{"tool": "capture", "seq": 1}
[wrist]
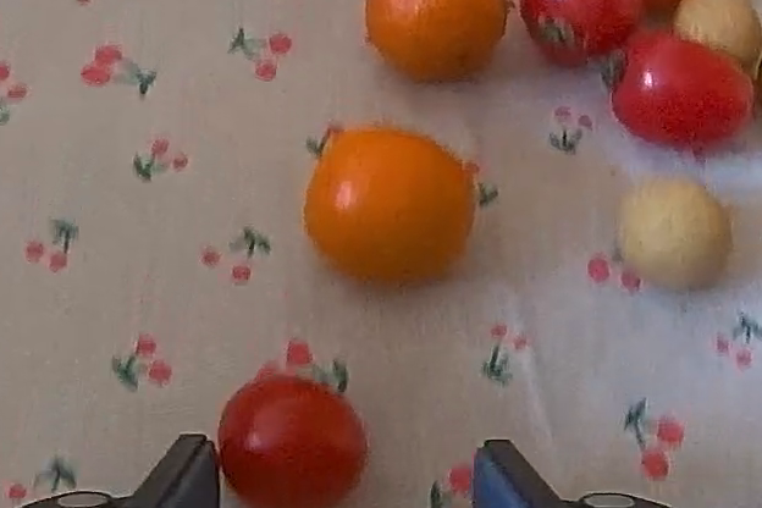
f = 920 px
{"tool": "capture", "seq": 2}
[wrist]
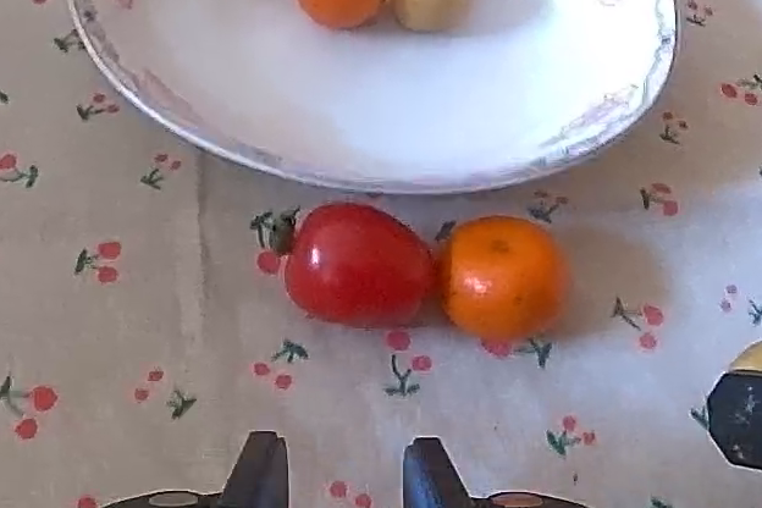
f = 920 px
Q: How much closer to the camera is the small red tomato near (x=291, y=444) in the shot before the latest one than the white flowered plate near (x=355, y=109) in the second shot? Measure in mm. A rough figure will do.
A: 108mm
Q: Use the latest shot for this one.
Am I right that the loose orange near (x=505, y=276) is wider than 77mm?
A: no
